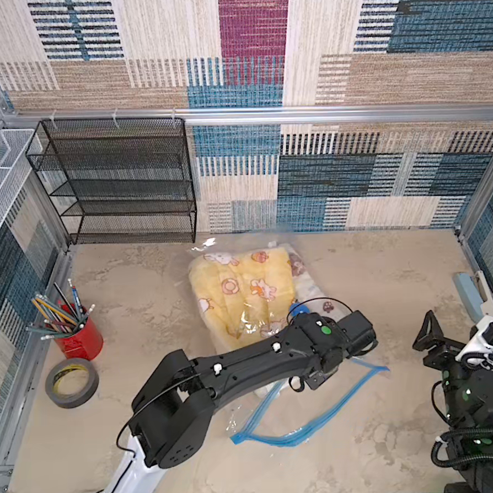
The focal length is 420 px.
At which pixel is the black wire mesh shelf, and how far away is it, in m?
(104, 177), 1.107 m
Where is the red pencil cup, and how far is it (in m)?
(91, 343), 0.965 m
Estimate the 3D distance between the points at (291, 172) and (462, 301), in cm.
55.3
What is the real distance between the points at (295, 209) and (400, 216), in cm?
31.4
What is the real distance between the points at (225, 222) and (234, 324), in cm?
39.1
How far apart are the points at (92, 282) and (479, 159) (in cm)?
107.0
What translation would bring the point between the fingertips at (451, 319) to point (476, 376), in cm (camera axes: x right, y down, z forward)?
-4.7, 6.9, -17.4
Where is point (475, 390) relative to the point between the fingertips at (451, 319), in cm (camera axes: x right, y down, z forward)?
-5.6, 8.7, -18.8
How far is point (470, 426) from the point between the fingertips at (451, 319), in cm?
23.4
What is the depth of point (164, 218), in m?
1.209
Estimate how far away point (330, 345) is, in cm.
60.8
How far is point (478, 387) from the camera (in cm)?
62.1
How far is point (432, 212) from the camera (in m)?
1.224
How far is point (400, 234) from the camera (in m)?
1.242
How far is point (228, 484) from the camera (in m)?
0.807
